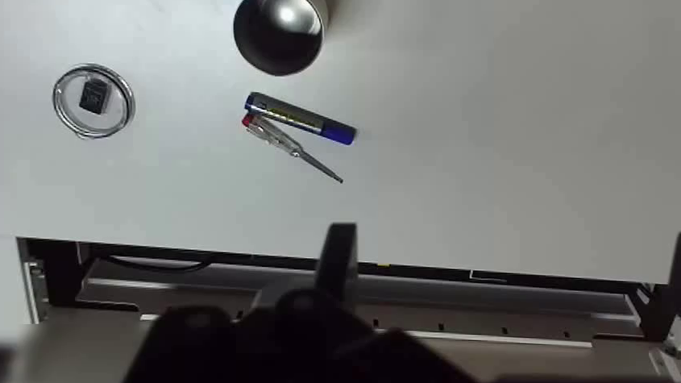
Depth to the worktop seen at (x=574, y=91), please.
Roughly 682mm from the viewpoint.
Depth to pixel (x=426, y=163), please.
Roughly 730mm from the viewpoint.
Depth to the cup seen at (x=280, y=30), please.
Roughly 632mm from the viewpoint.
